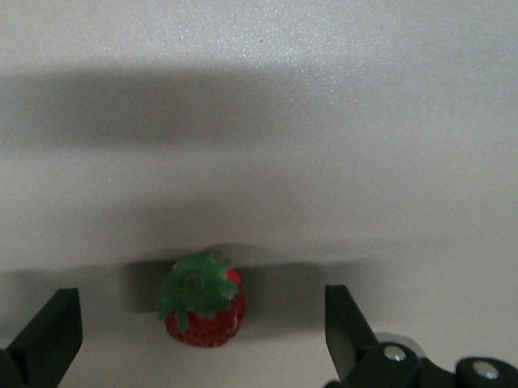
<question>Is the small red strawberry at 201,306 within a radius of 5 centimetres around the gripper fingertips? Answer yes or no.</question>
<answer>yes</answer>
